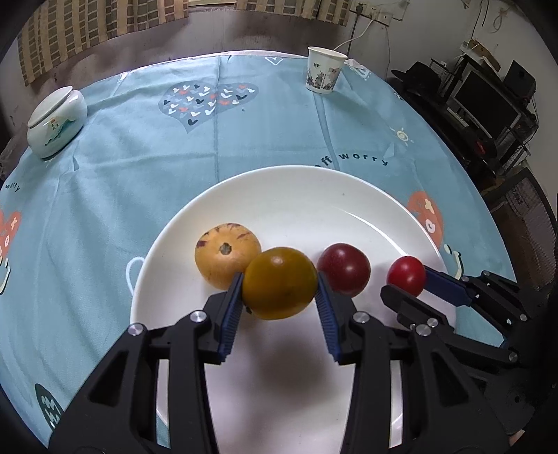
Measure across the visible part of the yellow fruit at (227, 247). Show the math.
Physical size: about 4.3 cm
Endpoints: (202, 275), (246, 228)
Size in pixels = sqrt((246 - 202)^2 + (275 - 228)^2) = 64 px
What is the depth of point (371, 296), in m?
0.161
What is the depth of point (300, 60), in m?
0.408
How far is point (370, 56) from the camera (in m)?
0.809
